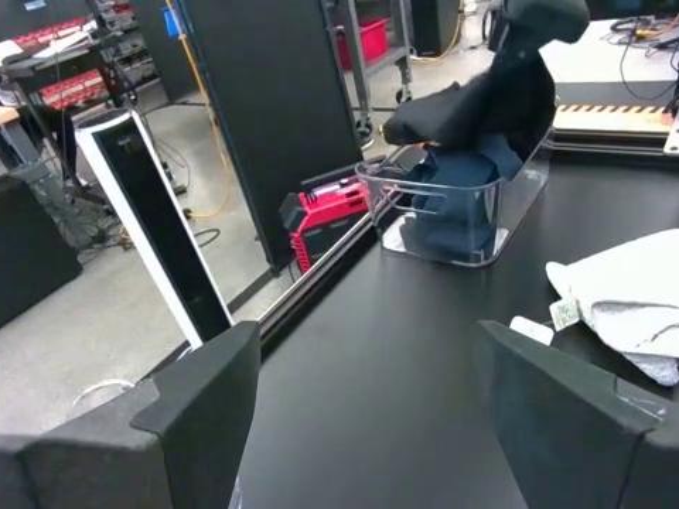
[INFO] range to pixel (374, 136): 313.9 centimetres
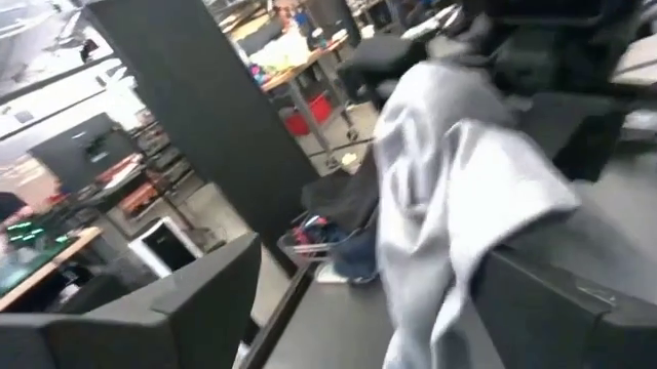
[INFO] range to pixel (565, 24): 14.3 centimetres
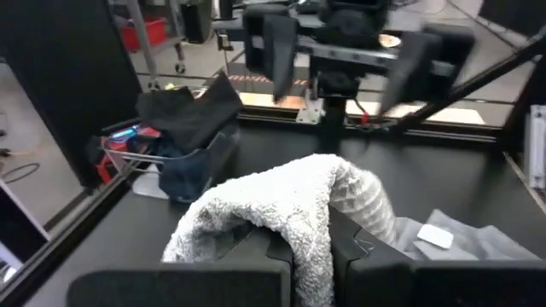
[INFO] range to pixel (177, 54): 323.7 centimetres
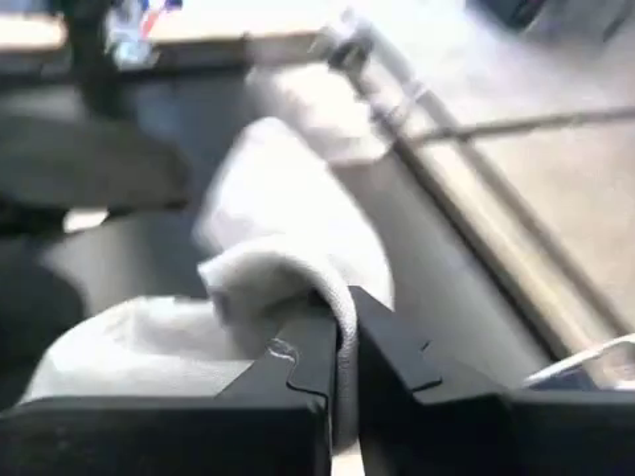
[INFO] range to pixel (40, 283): 31.2 centimetres
